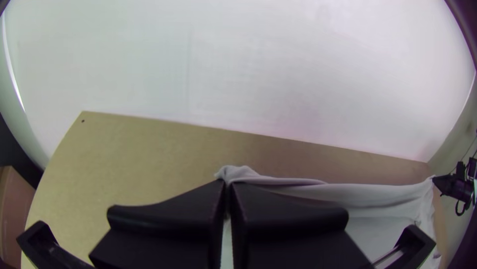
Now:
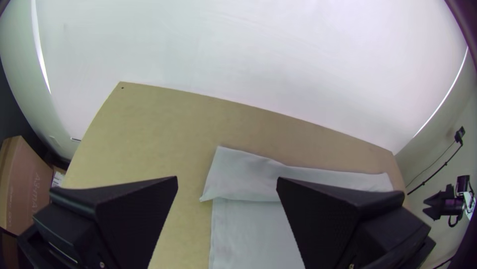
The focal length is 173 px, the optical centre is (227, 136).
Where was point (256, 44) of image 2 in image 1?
[283, 25]
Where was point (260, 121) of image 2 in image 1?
[295, 163]
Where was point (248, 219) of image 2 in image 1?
out of view
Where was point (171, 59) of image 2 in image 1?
[137, 69]
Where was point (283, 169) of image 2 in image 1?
hidden
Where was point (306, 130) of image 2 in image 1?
[357, 164]
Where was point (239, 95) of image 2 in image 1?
[258, 120]
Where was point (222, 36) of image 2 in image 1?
[218, 15]
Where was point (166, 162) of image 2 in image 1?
hidden
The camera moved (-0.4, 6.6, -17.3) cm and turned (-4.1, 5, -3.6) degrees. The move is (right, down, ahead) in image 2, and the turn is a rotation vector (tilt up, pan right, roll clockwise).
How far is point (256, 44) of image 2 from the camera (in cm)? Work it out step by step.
Same point in image 1: (283, 25)
Lens distortion: too large to triangulate
Depth by eye: about 32.7 cm
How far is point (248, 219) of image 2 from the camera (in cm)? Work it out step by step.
Same point in image 1: out of view, so can't triangulate
Depth by eye: about 26.6 cm
